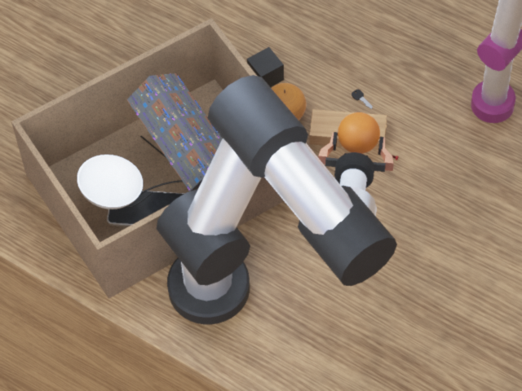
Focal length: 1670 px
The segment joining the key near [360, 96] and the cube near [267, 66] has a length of 18 cm.
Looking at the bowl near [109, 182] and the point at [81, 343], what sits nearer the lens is the bowl near [109, 182].
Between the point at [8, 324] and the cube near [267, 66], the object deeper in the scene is the point at [8, 324].
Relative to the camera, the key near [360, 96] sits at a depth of 305 cm.
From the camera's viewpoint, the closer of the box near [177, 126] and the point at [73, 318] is the box near [177, 126].
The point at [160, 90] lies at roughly 280 cm from the camera.
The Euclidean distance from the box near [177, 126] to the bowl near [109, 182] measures 19 cm.
